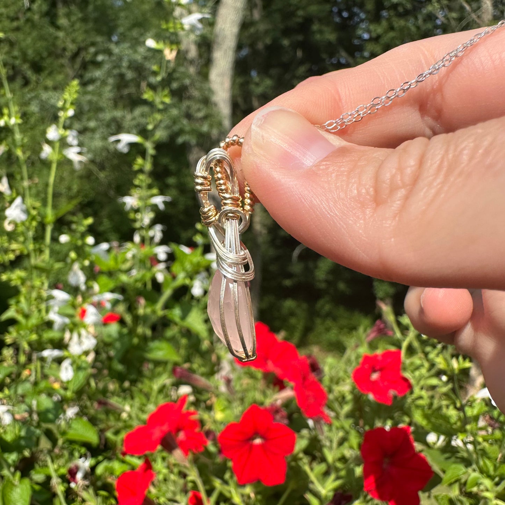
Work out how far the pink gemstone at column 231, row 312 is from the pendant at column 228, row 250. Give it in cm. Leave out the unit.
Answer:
1.1
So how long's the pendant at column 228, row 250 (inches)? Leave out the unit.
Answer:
1.6
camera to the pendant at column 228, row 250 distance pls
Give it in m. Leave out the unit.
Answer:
0.128
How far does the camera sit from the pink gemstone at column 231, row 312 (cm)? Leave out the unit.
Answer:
12.7
